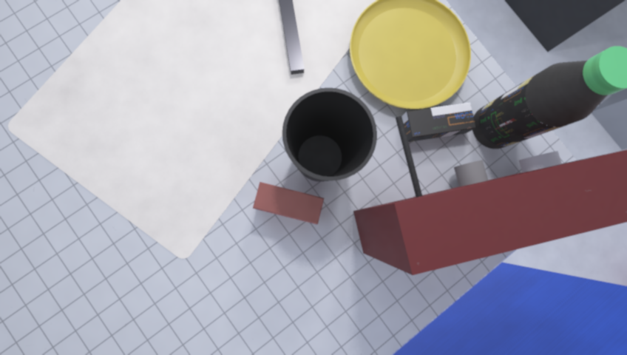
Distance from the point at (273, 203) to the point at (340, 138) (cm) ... 9.4
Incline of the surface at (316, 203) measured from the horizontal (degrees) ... 0
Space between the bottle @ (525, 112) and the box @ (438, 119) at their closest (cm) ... 0.8
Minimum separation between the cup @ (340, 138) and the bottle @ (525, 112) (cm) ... 13.5
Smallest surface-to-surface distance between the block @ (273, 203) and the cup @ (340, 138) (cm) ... 1.4
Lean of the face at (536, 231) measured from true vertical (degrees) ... 90
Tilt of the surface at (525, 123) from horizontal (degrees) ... 90
